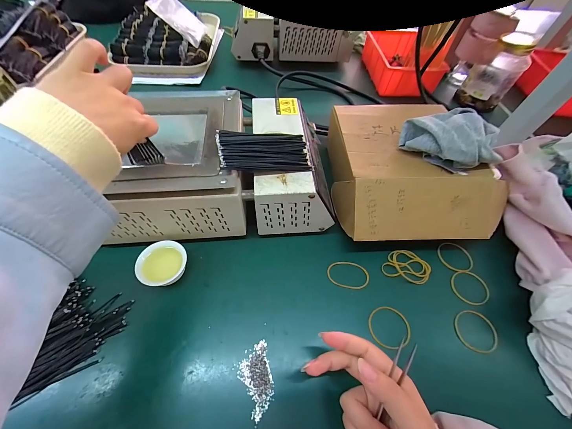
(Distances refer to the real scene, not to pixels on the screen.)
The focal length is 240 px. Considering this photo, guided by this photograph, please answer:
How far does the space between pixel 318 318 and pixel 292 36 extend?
0.585m

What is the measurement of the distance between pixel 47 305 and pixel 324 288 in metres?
0.248

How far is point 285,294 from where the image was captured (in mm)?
291

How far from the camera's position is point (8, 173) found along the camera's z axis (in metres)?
0.126

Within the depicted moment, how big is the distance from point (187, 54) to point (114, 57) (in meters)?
0.154

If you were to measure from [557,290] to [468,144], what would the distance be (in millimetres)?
173

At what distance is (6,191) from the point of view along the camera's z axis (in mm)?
124

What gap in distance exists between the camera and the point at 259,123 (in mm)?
321

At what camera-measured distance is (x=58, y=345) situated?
242 millimetres

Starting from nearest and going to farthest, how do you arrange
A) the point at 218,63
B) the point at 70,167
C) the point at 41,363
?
1. the point at 70,167
2. the point at 41,363
3. the point at 218,63

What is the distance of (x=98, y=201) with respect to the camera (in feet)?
0.554

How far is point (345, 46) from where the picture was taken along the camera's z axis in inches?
22.44

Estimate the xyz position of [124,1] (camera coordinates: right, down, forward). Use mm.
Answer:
(-429, -566, 644)

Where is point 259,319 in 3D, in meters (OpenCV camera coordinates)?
(-0.030, 0.119, 0.275)

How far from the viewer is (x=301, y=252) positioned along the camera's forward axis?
32.0cm

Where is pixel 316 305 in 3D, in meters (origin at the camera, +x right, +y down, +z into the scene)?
(0.036, 0.109, 0.288)

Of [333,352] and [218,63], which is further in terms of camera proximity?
[218,63]

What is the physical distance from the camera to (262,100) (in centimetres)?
35.1

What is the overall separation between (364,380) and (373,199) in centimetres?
18.7

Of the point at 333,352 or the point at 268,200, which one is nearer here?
the point at 333,352

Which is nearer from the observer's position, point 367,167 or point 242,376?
point 242,376

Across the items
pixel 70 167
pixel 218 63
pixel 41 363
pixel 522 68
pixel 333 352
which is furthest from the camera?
pixel 218 63

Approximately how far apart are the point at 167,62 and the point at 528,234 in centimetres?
71.2
